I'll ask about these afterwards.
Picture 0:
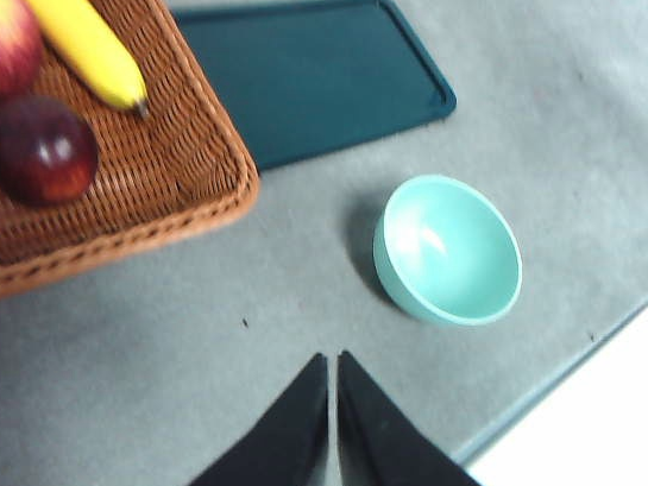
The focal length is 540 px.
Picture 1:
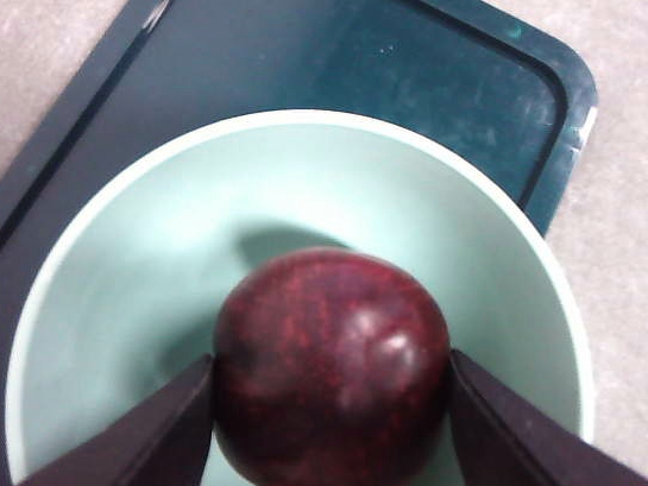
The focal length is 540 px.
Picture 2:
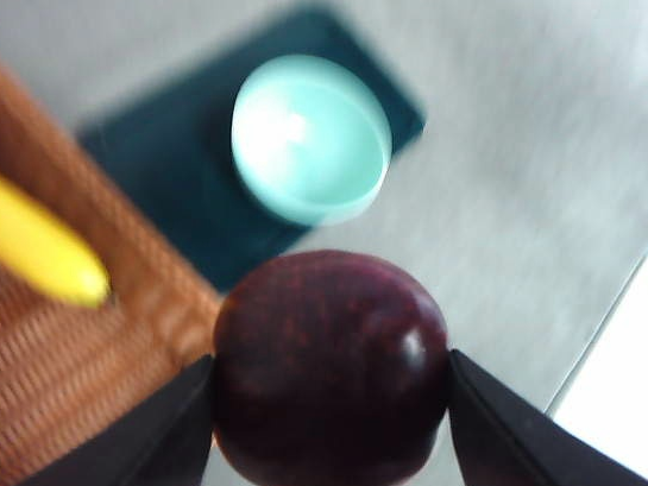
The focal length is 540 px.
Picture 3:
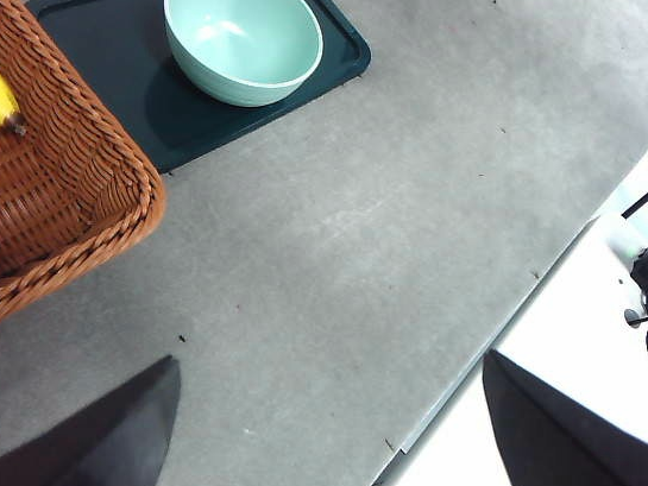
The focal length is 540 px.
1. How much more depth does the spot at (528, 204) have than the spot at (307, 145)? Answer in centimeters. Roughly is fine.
7 centimetres
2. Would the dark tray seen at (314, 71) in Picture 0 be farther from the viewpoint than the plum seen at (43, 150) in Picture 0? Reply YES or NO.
YES
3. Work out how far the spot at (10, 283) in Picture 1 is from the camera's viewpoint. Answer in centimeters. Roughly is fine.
17 centimetres
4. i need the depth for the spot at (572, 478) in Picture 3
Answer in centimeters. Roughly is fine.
8 centimetres
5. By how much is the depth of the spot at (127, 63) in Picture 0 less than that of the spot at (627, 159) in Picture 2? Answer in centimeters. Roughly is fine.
23 centimetres
